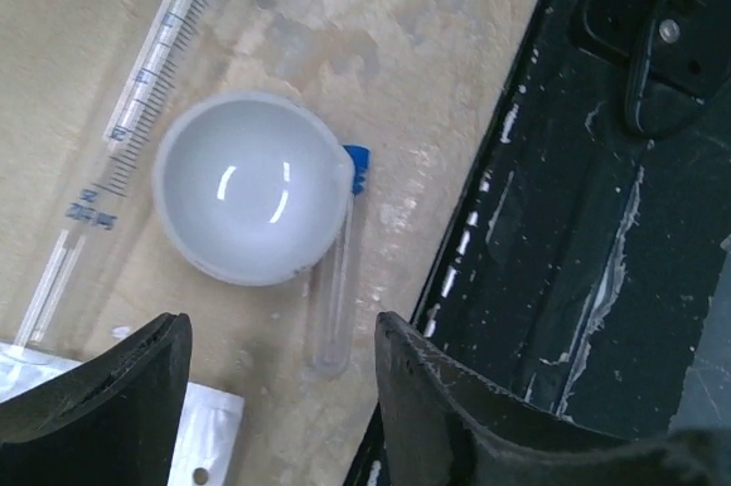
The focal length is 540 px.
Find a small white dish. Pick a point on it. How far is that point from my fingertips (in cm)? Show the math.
Where the fingertips would meet: pixel (281, 322), depth ≈ 14.8 cm
Small white dish: pixel (255, 165), depth ≈ 18.9 cm
Forward = object depth - fingertip depth = 18.9 - 14.8 = 4.1 cm
Right of the fingertips ≈ -1.1 cm
Down from the fingertips ≈ -4.8 cm
Distance = √(forward² + right² + down²) = √(4.1² + (-1.1)² + (-4.8)²) = 6.4 cm
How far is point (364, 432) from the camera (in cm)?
20.4
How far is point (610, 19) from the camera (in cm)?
22.7
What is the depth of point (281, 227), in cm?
18.9
